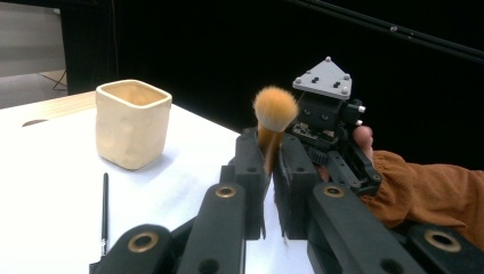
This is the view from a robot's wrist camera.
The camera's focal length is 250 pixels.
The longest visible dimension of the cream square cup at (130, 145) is 0.140 meters.
